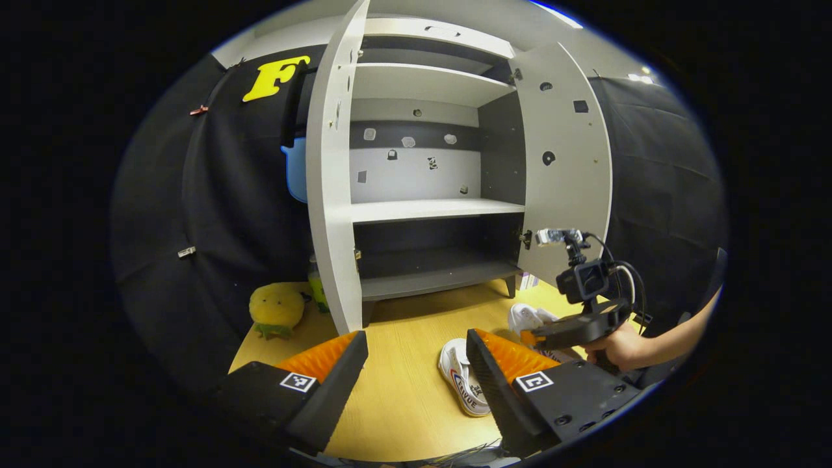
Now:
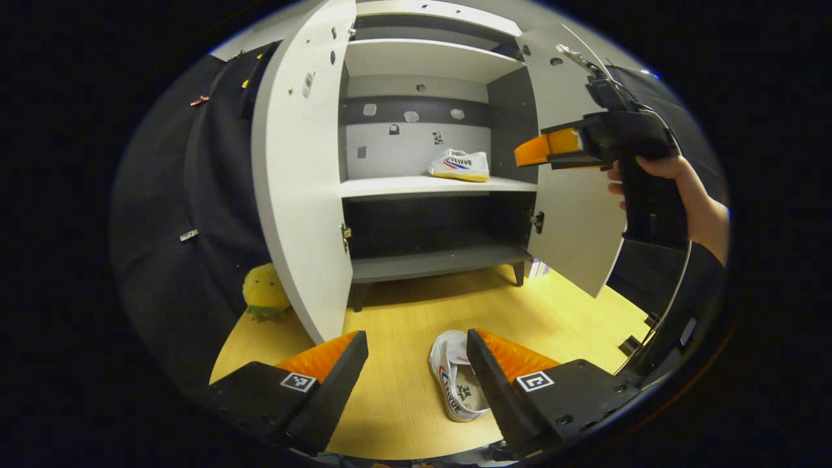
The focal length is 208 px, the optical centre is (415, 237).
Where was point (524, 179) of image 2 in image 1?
[513, 201]
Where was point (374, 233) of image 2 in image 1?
[377, 255]
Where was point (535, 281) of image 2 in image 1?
[526, 292]
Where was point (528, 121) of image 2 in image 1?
[516, 145]
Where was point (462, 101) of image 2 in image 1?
[455, 125]
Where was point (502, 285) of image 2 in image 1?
[496, 298]
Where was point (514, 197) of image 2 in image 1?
[504, 218]
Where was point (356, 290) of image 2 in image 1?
[364, 307]
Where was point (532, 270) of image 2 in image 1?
[522, 283]
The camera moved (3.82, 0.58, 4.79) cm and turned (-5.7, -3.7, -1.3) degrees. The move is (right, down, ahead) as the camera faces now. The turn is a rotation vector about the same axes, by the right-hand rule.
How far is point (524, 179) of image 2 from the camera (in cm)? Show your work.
Match in image 1: (513, 201)
Lens distortion: too large to triangulate
Depth ≈ 50.1 cm
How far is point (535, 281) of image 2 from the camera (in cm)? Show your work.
Match in image 1: (526, 292)
Lens distortion: too large to triangulate
Depth ≈ 57.7 cm
